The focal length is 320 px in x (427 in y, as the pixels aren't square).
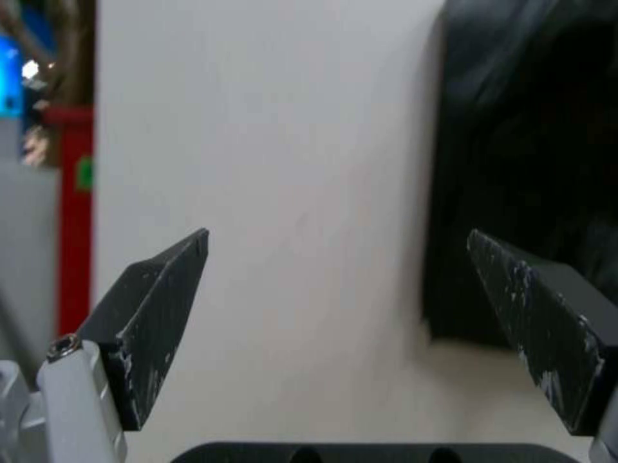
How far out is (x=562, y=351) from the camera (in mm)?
80

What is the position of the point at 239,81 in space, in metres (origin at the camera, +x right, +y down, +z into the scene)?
(-0.090, -0.140, 0.394)

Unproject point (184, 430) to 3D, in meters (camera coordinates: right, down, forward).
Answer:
(-0.179, 0.211, 0.443)

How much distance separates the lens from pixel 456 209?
1.166ft

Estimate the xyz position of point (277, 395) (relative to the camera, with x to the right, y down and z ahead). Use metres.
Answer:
(-0.046, 0.169, 0.432)

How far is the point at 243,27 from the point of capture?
38.9cm

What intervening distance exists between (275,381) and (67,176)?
1.574ft

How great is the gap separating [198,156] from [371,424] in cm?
35.6

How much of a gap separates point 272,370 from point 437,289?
227mm

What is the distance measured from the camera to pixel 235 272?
417 mm

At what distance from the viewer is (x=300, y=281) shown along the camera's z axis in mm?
415

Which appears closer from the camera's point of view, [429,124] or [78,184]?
[429,124]

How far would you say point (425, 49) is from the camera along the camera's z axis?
1.248 feet

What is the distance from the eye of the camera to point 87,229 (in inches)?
22.75

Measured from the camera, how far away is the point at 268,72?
39.2 cm

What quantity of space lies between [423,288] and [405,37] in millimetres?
228

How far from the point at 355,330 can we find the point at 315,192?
0.147 m

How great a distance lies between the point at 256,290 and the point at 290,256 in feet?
0.188

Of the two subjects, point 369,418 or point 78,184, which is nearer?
point 369,418

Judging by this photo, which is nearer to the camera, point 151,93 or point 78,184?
point 151,93

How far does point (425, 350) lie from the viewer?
0.420 meters
